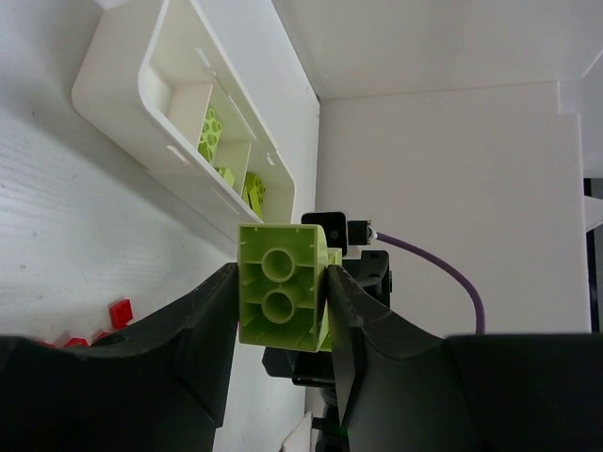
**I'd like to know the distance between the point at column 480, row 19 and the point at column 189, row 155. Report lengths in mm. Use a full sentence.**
In the real scene, the point at column 480, row 19 and the point at column 189, row 155 are separated by 592 mm, point to point.

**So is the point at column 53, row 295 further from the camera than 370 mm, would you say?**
no

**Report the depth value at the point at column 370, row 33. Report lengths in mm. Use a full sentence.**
The point at column 370, row 33 lies at roughly 649 mm from the camera.

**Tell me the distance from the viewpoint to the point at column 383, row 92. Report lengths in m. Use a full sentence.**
Looking through the camera, the point at column 383, row 92 is about 0.845 m away.

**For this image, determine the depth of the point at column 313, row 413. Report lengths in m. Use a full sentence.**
The depth of the point at column 313, row 413 is 0.802 m.

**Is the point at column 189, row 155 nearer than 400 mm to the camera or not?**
yes

